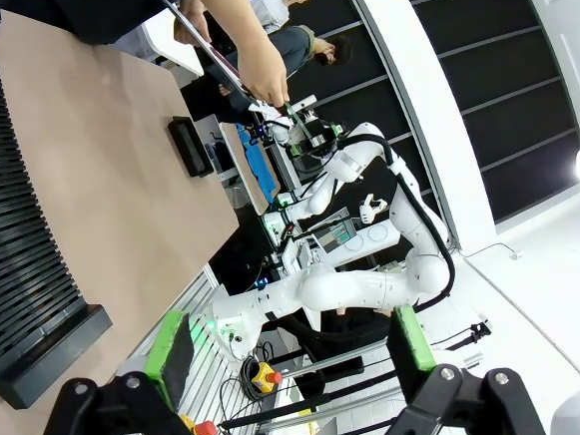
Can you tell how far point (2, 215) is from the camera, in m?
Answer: 0.3
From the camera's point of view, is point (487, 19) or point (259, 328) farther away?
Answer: point (487, 19)
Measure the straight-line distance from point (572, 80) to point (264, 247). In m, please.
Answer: 5.4
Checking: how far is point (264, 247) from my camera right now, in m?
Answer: 2.1
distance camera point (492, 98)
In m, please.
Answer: 4.5
